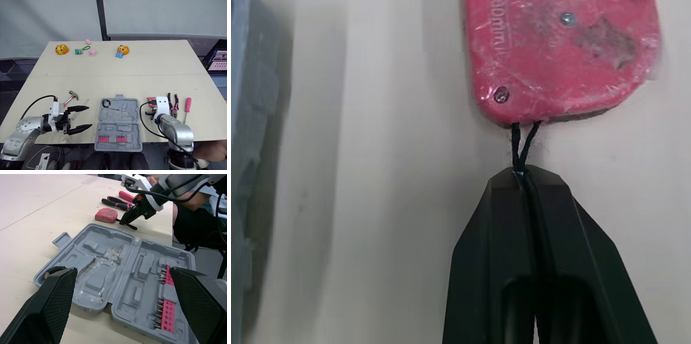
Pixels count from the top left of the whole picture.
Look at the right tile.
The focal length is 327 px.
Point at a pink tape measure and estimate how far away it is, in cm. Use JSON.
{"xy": [556, 28], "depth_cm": 9.6}
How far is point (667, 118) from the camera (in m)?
0.107
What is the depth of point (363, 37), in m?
0.112
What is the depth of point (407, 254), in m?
0.099
